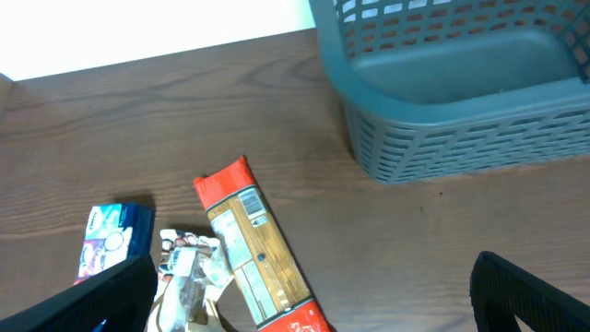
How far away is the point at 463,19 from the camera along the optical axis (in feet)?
1.530

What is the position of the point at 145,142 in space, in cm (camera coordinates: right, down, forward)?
(-27.7, -4.4, 54.4)

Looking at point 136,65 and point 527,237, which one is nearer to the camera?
point 527,237

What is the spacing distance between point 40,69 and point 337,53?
0.717 m

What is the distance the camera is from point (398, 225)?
43.6cm

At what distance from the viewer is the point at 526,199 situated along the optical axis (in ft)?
1.402

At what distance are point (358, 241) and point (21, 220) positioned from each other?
0.572 m

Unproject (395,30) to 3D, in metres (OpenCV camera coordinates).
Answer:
(0.158, -0.216, 0.475)

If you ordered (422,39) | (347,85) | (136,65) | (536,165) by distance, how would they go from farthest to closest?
(136,65) → (422,39) → (536,165) → (347,85)

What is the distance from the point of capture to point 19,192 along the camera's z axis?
53.7 centimetres

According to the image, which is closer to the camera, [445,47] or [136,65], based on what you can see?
[445,47]

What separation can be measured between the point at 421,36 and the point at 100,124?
1.983 feet

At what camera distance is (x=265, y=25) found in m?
0.584

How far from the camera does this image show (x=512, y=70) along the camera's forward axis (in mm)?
478

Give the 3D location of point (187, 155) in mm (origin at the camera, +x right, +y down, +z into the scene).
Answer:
(-191, -19, 523)

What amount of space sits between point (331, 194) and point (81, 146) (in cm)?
47.6

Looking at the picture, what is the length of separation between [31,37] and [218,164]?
44.0cm

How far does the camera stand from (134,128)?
0.559 metres

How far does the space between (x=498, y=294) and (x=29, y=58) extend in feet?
2.733

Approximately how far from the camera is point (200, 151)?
522 millimetres

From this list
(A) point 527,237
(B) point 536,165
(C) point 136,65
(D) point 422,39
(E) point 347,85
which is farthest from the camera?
(C) point 136,65

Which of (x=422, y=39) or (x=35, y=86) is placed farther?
(x=35, y=86)

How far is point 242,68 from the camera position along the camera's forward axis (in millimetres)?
581
